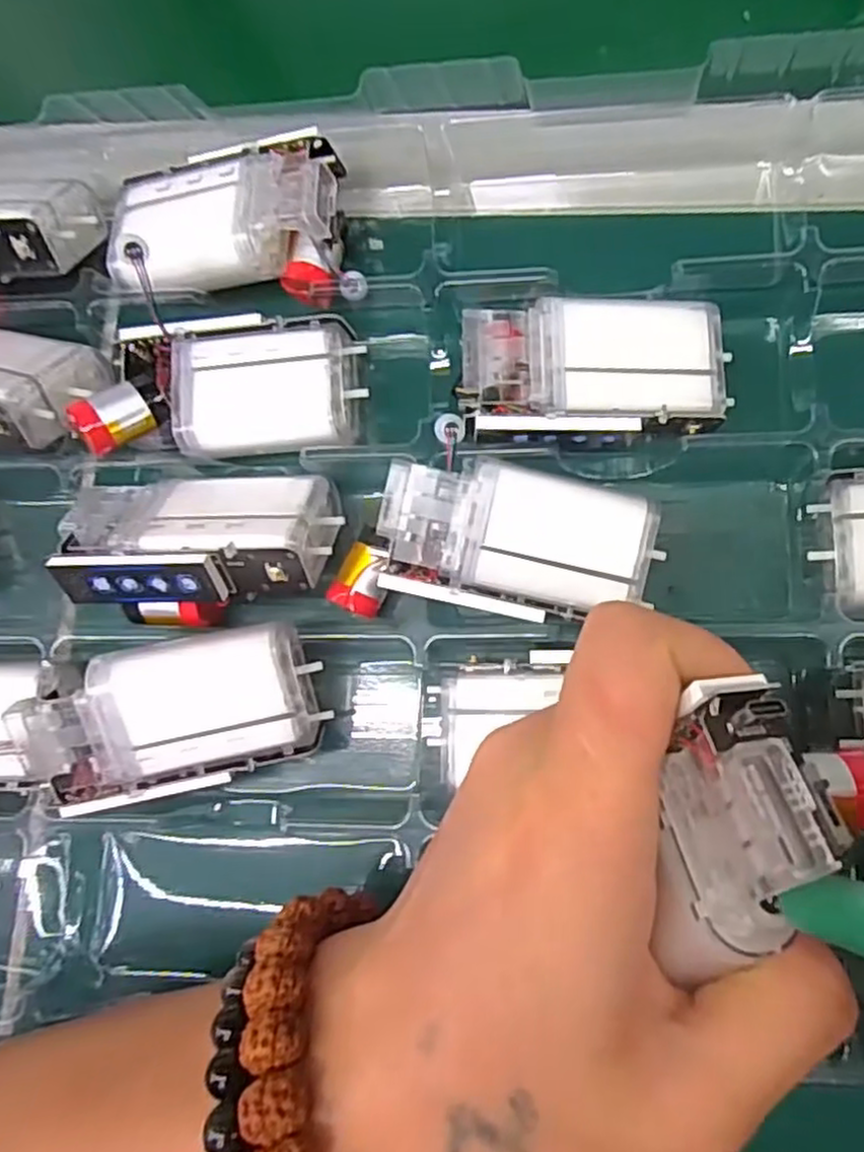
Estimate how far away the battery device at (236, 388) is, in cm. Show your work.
Edges: (65, 415), (367, 387)
Actual size ≈ 9.7 cm
Size in the image = √((367 − 65)² + (415 − 387)²) = 303 px
Focal length ≈ 720 px
Depth = focal length × actual size / size in the image = 720 × 9.7 / 303 = 23.0 cm
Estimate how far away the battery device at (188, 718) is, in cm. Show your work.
Edges: (11, 737), (321, 669)
Actual size ≈ 9.7 cm
Size in the image = √((321 − 11)² + (737 − 669)²) = 317 px
Depth = focal length × actual size / size in the image = 720 × 9.7 / 317 = 22.0 cm
